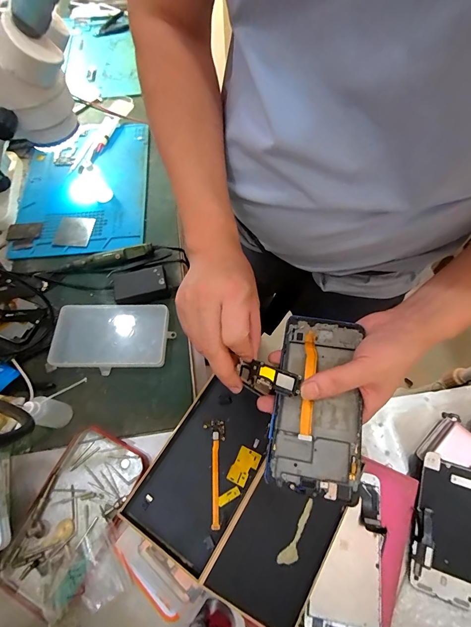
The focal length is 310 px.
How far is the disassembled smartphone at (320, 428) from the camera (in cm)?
27.9
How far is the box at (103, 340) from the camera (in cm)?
49.6
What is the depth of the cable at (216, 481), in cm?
35.0
